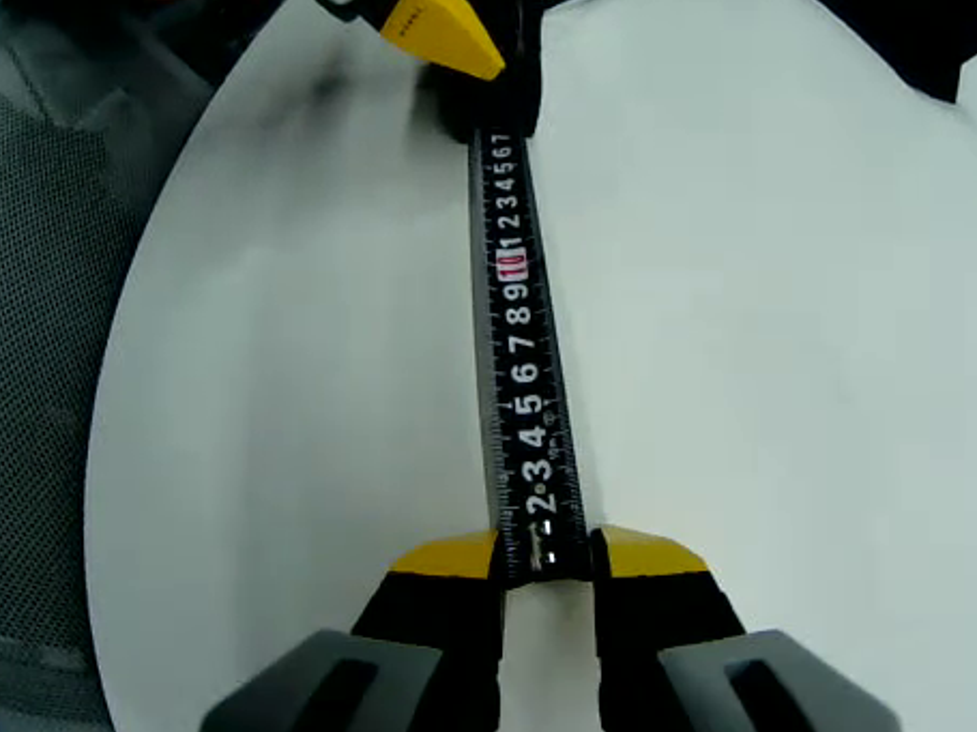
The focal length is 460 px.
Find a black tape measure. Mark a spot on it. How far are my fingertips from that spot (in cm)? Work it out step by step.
Where the fingertips would meet: at (548, 524), depth ≈ 12.5 cm
Black tape measure: at (529, 445), depth ≈ 12.4 cm
Ahead = object depth − fingertip depth = 12.4 − 12.5 = -0.1 cm
Right of the fingertips ≈ -0.6 cm
Down from the fingertips ≈ -2.6 cm
Distance = √(ahead² + right² + down²) = √((-0.1)² + (-0.6)² + (-2.6)²) = 2.7 cm
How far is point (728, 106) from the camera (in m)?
0.22
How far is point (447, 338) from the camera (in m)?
0.16
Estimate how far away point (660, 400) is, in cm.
14.6
